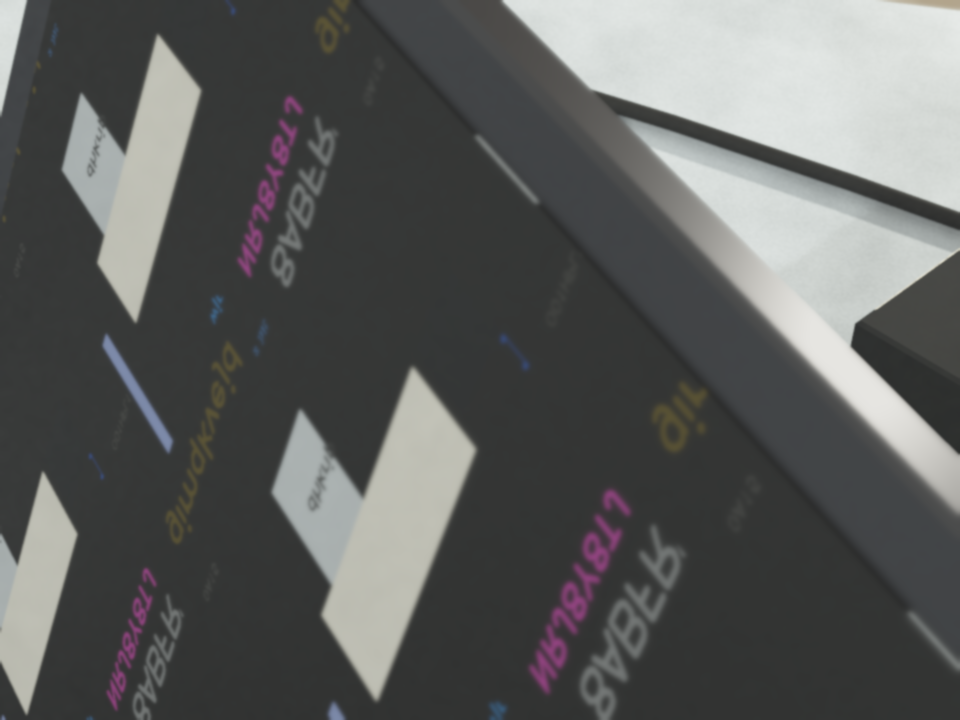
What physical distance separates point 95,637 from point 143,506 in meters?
0.026

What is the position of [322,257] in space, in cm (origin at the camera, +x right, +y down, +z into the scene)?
(-1.8, -1.2, 24.1)

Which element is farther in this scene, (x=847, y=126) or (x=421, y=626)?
(x=847, y=126)

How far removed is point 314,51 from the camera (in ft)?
0.790

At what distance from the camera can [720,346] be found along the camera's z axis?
0.186 meters

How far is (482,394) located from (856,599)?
0.181 ft

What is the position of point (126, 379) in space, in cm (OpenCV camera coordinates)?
(-4.8, 0.3, 28.5)

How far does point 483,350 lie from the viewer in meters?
0.215

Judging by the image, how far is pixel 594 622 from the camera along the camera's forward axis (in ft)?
0.662

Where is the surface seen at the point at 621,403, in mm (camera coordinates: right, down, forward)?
(13, 4, 197)

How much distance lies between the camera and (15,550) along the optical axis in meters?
0.320

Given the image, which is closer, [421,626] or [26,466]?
[421,626]

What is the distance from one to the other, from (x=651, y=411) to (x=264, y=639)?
0.265 ft

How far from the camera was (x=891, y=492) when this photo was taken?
0.556 feet

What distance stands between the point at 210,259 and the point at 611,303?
0.081 metres

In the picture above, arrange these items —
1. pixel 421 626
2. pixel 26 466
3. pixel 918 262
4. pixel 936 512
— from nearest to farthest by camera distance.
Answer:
pixel 936 512
pixel 421 626
pixel 26 466
pixel 918 262

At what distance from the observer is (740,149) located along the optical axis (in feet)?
1.881

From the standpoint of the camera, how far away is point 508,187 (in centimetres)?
21.1

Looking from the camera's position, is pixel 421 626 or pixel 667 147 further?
pixel 667 147

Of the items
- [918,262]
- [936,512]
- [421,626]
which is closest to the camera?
[936,512]

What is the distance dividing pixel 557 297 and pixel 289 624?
0.067 meters

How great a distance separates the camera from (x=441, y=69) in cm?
22.1

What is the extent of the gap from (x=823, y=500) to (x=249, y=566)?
10.1cm
